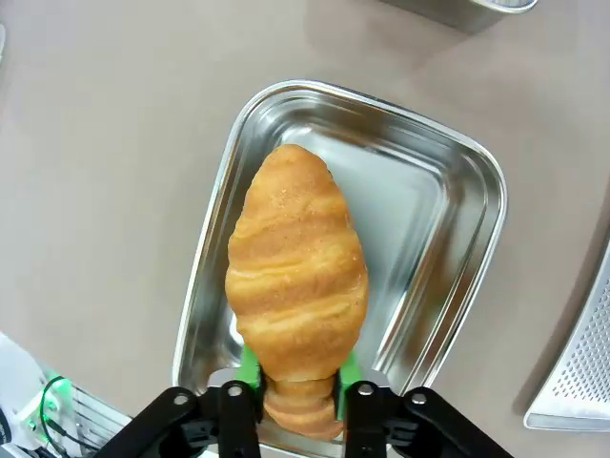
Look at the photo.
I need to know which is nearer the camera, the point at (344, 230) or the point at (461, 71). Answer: the point at (344, 230)
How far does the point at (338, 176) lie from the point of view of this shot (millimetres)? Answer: 191 mm
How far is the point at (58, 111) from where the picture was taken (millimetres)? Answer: 201 mm
